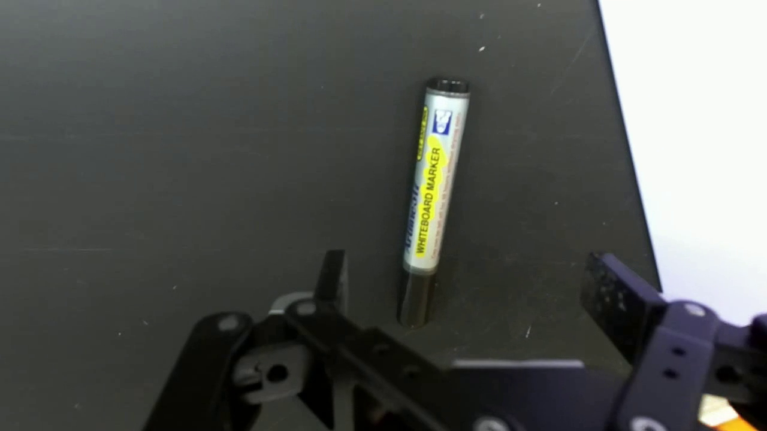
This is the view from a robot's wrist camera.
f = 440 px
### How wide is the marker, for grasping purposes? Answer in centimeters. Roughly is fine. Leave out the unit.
2

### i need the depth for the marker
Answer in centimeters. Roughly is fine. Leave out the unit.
18

